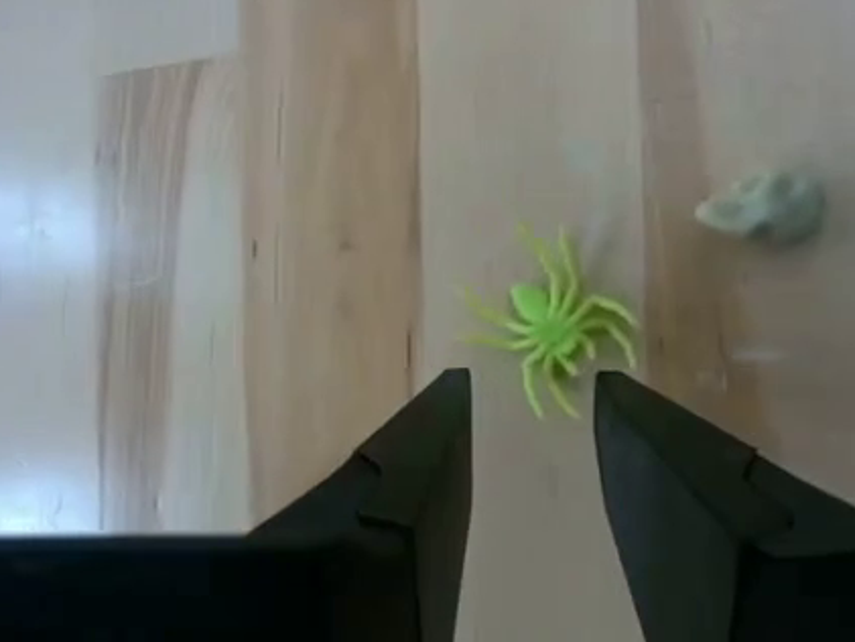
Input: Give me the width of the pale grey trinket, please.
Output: 11 millimeters
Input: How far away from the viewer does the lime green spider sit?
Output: 123 millimeters
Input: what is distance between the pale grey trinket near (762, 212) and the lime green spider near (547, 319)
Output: 41 millimeters
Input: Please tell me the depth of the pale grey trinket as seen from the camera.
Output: 106 millimeters
